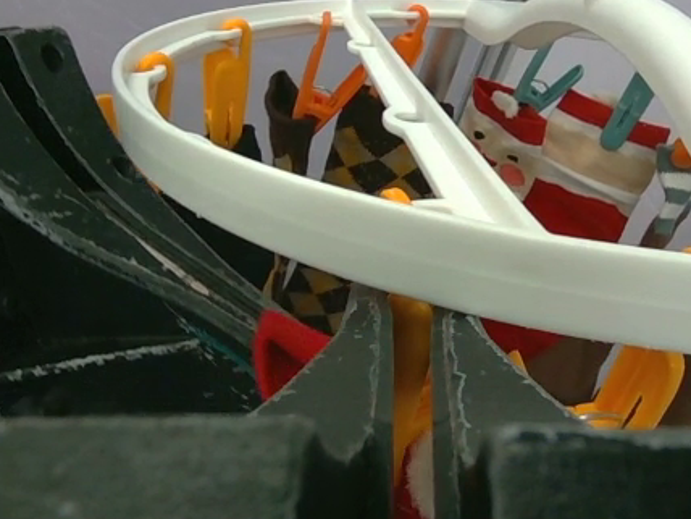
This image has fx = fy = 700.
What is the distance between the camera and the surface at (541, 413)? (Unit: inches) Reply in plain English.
The surface at (541, 413) sits about 3.2 inches away.
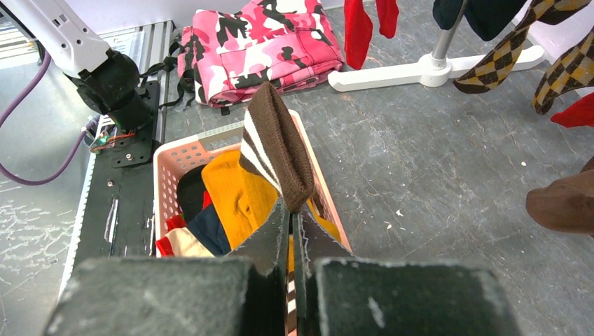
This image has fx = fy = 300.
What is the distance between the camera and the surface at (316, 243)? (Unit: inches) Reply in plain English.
The surface at (316, 243) sits about 3.5 inches away.
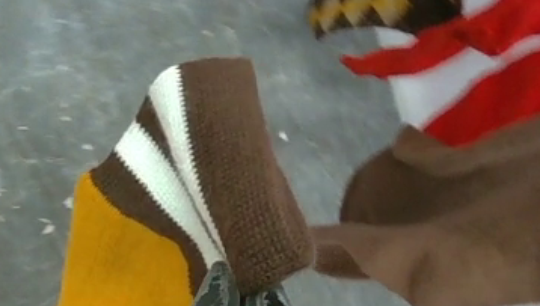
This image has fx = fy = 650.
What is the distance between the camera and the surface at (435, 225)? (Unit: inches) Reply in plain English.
The surface at (435, 225) sits about 12.8 inches away.
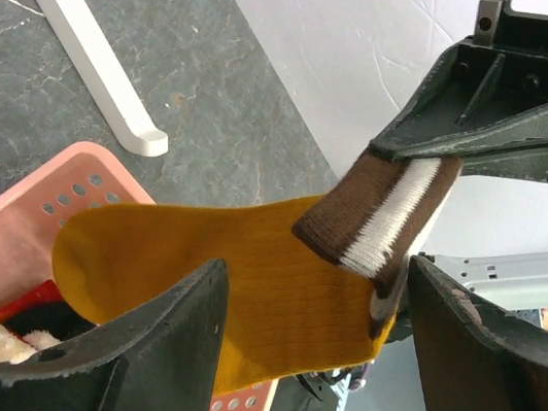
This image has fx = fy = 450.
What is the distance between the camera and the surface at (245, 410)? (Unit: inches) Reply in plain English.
The surface at (245, 410) sits about 12.4 inches away.
